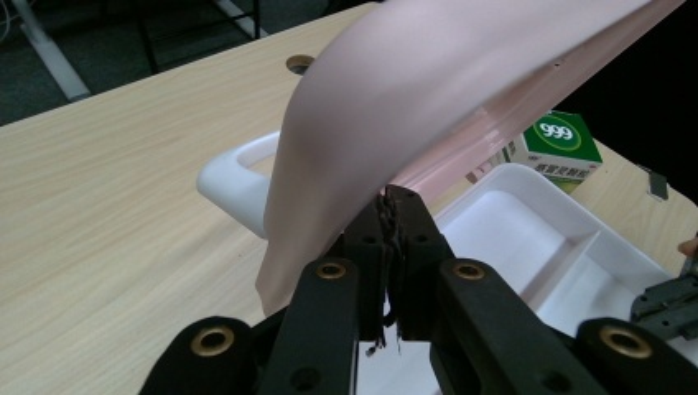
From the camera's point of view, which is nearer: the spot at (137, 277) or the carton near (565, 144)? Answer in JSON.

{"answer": "spot at (137, 277)"}

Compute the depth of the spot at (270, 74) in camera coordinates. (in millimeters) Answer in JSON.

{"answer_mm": 490}

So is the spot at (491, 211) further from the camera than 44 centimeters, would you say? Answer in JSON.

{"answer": false}

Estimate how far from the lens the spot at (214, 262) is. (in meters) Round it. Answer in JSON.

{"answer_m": 0.32}

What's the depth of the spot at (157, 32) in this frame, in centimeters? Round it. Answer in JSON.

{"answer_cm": 152}

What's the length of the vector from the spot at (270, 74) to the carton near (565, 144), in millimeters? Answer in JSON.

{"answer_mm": 374}

